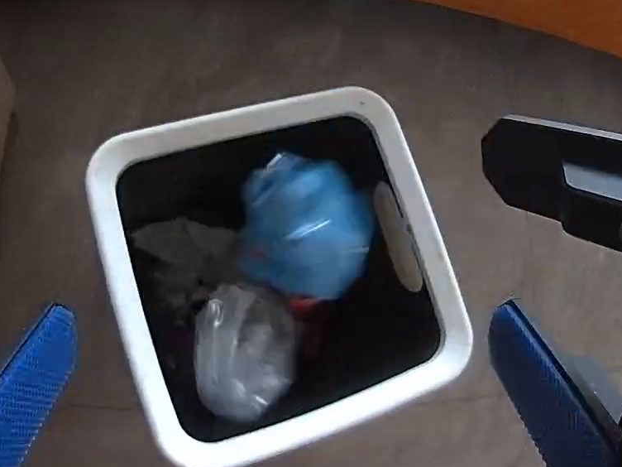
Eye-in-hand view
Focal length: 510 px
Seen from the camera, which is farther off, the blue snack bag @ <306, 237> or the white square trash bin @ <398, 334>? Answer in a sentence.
Between the blue snack bag @ <306, 237> and the white square trash bin @ <398, 334>, the greater distance from the camera belongs to the white square trash bin.
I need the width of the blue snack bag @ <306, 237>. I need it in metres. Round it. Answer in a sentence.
Width-wise, the blue snack bag @ <306, 237> comes in at 0.08 metres.
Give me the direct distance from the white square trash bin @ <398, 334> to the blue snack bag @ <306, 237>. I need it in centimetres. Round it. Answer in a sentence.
The actual distance between the white square trash bin @ <398, 334> and the blue snack bag @ <306, 237> is close to 12 centimetres.
